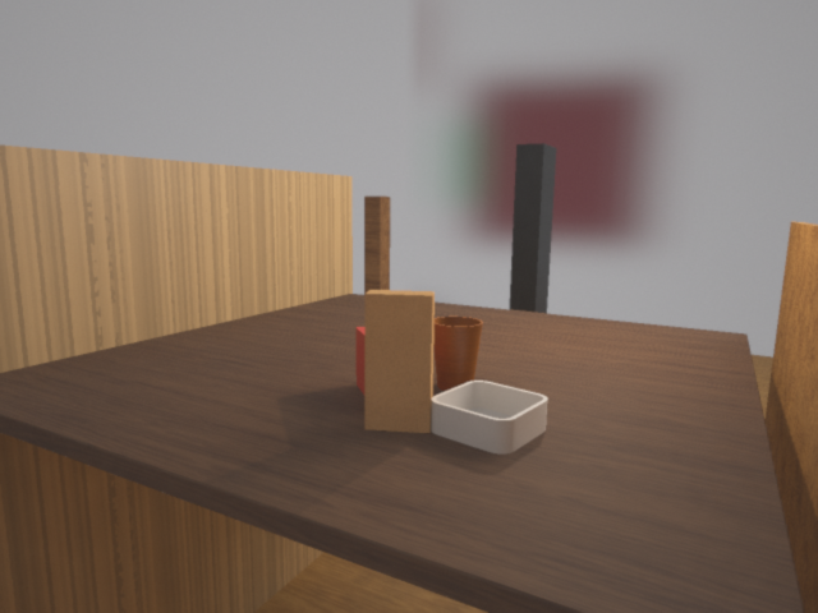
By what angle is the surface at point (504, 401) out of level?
90°
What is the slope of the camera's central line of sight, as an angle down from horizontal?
10°
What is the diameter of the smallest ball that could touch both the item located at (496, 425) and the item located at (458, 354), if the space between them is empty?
2.7 inches
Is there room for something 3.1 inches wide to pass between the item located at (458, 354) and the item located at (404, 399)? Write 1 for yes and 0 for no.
1
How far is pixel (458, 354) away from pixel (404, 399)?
7.1 inches
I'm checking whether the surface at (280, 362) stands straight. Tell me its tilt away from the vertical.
90°
